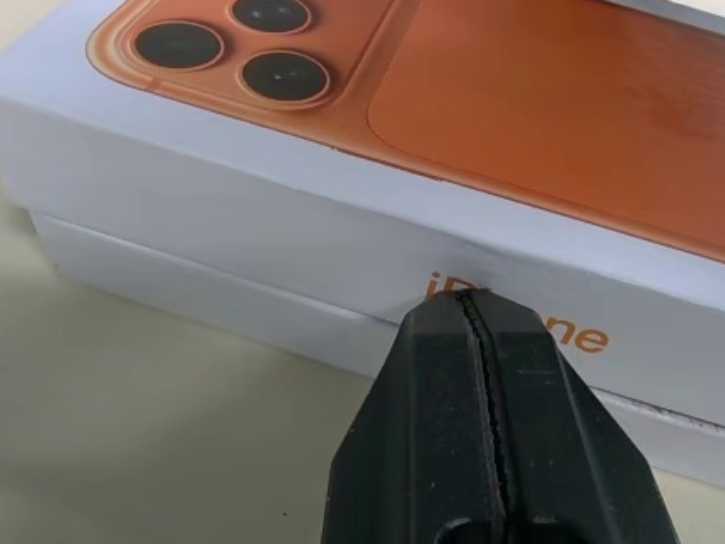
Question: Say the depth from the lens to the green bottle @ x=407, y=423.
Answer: No green bottle in view, so I can't say.

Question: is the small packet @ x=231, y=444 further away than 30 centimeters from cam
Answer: I don't see a small packet.

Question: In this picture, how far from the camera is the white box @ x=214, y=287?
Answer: 11.7 centimeters

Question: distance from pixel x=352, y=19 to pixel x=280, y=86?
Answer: 2.6 centimeters

